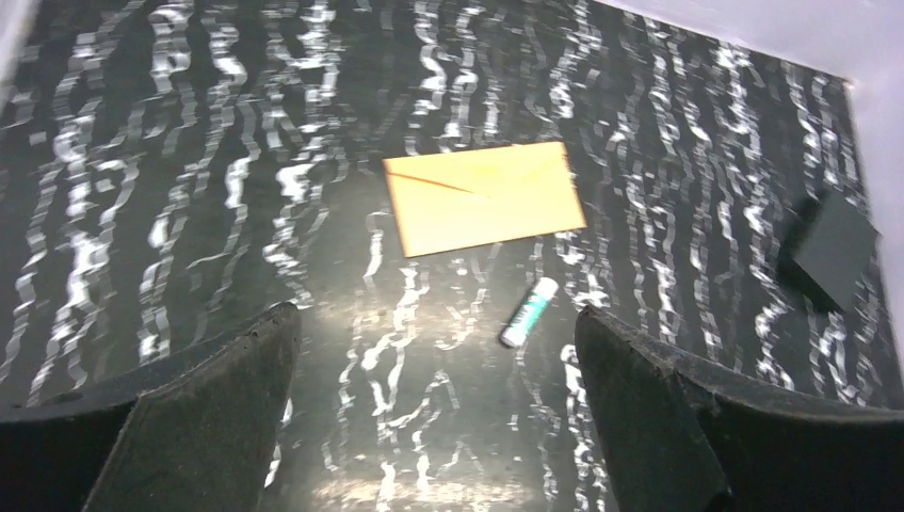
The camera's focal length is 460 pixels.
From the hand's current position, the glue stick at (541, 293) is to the right.
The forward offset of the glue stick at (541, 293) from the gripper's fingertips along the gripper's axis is 21.3 centimetres.
